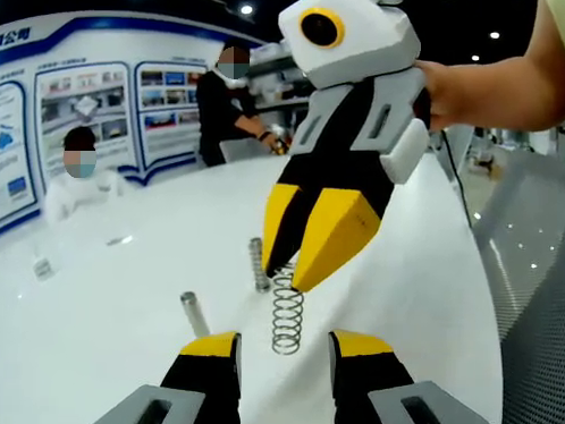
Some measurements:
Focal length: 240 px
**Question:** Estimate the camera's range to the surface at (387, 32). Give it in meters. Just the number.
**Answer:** 0.089

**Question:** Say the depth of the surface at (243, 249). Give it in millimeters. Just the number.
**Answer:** 341

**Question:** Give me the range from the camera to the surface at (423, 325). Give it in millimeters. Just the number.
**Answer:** 167

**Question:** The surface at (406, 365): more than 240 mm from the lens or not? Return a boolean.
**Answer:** false

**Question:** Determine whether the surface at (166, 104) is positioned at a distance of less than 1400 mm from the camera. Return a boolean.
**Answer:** false

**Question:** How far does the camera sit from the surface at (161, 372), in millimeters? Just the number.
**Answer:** 144

